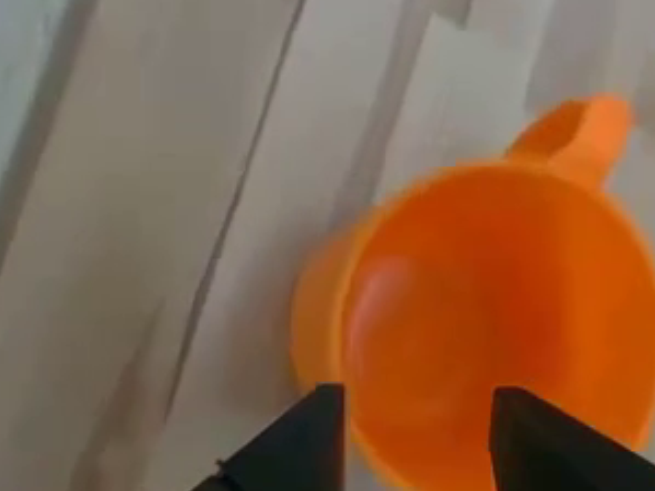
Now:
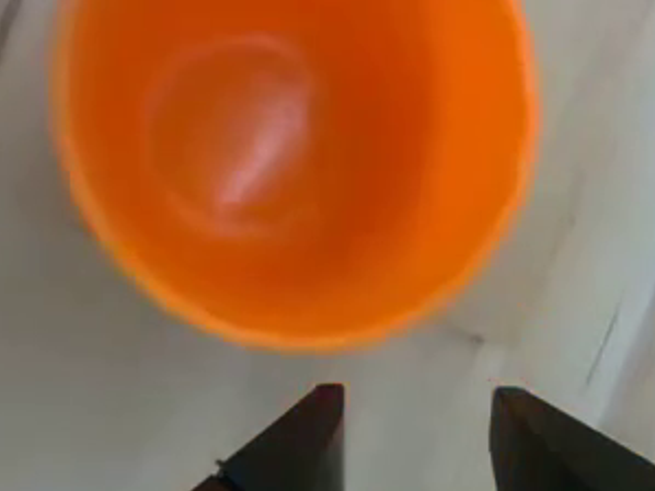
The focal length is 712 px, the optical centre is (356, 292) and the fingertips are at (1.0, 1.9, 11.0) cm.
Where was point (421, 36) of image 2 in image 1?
[557, 258]
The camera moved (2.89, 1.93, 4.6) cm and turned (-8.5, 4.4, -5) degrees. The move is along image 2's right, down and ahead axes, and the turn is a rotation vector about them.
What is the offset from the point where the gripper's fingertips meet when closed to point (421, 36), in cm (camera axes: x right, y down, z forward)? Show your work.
Match in image 1: (557, 258)
Lens distortion: small
Corrected for the turn = (557, 258) rotated by (8.5, -4.4, 5) degrees = (509, 168)
Disparity in y = 168 - 36 = 132 px
Pixels from centre = 168 - 292 = -124 px
Depth = (focal length * move down - pixels from centre * move ahead) / disparity = (712 * 1.93 - (-124) * 4.6) / 132 = (1374.16 - (-570.4)) / 132 = 1944.56 / 132 = 14.7 cm
Right of the camera = (x - centre x) * depth / focal length = (421 - 356) * 14.7 / 712 = 1.3 cm
Down from the camera = (y - centre y) * depth / focal length = (36 - 292) * 14.7 / 712 = -5.3 cm
Offset = (right, down, depth) - fingertips = (1.3, -5.3, 14.7) - (1.0, 1.9, 11.0) = (0.3, -7.2, 3.7) cm
If I closed now, would that point be between the fingertips? no
